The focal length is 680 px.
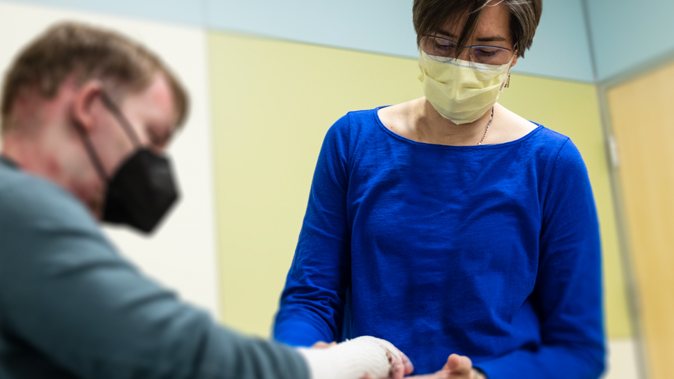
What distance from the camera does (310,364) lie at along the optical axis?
29.5 inches

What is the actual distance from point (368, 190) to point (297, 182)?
194mm

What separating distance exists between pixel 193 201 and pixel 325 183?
0.78 feet

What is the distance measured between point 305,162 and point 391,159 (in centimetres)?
19

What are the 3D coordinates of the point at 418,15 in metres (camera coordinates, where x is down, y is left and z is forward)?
(-0.29, -0.13, 1.12)

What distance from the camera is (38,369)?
63cm

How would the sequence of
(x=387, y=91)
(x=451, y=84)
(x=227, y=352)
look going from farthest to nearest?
(x=387, y=91) > (x=451, y=84) > (x=227, y=352)

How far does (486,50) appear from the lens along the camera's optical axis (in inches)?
41.6

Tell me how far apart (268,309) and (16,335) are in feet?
1.96

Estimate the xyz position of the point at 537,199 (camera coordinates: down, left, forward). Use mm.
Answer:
(16, -309, 1062)

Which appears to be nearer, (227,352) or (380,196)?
(227,352)

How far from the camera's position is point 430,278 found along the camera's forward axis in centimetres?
105

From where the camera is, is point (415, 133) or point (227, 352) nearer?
point (227, 352)

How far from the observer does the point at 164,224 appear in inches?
44.7

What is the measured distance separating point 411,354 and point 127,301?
1.82ft

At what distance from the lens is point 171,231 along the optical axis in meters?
1.14

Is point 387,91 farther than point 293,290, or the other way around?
point 387,91

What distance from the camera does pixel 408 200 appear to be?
42.5 inches

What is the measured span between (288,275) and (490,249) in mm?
321

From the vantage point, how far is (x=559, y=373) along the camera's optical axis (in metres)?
0.99

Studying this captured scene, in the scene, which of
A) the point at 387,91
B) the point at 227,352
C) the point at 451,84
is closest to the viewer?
the point at 227,352

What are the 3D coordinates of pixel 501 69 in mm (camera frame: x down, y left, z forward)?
(-186, -254, 1063)

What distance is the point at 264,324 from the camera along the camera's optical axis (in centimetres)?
118
